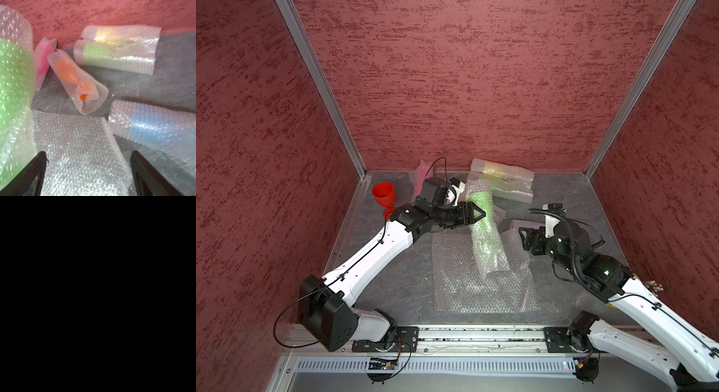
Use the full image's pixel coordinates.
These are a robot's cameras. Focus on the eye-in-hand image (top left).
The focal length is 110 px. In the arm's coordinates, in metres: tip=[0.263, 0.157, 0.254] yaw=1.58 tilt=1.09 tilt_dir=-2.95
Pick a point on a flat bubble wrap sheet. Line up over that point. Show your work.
Flat bubble wrap sheet: pixel (77, 144)
Where the gripper would land: (117, 170)
Gap right in the picture ≈ -0.113 m
Gap up in the picture ≈ 0.065 m
Picture right, in the arm's axes = (cos(yaw), sin(yaw)) = (cos(1.58), sin(1.58)) = (-0.009, 1.000)
Picture up, in the arm's axes = (-sin(yaw), cos(yaw)) = (-1.000, -0.009)
Move = gap right × picture right + gap up × picture up = -0.113 × (-0.009, 1.000) + 0.065 × (-1.000, -0.009) = (-0.064, -0.114) m
Target = tip + move = (0.263, 0.157) + (-0.064, -0.114) = (0.199, 0.043) m
Distance to move = √((-0.064)² + (-0.114)²) = 0.131 m
Lined up to begin with (within 0.02 m)? 0.131 ≥ 0.02, so no
